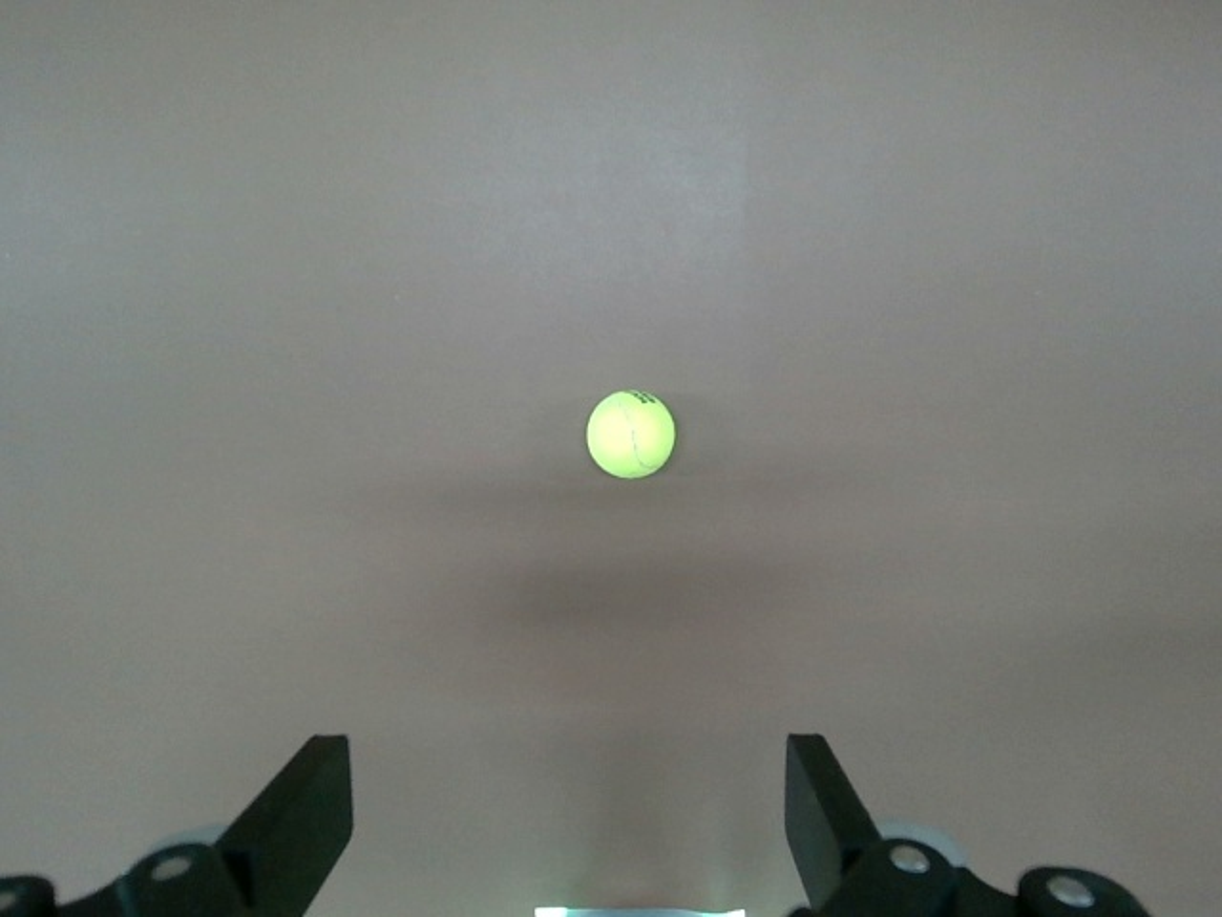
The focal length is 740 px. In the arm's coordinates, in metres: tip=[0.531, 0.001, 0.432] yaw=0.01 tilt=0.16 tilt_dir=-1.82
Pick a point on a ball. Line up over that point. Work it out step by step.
Ball: at (631, 432)
Where the gripper would land: (623, 427)
Offset right in the picture: about 0.005 m
Offset up in the picture: about -0.004 m
Picture right, in the arm's axes = (cos(yaw), sin(yaw)) = (cos(0.01), sin(0.01)) = (1.000, 0.010)
Picture up, in the arm's axes = (-sin(yaw), cos(yaw)) = (-0.010, 1.000)
Move = offset right * picture right + offset up * picture up = 0.005 * (1.000, 0.010) + (-0.004) * (-0.010, 1.000) = (0.005, -0.004) m
New position = tip + move = (0.531, 0.001) + (0.005, -0.004) = (0.536, -0.003) m
Length of the move = sqrt(0.005^2 + (-0.004)^2) = 0.006 m
Lined up to begin with (within 0.02 m)? 0.006 < 0.02, so yes
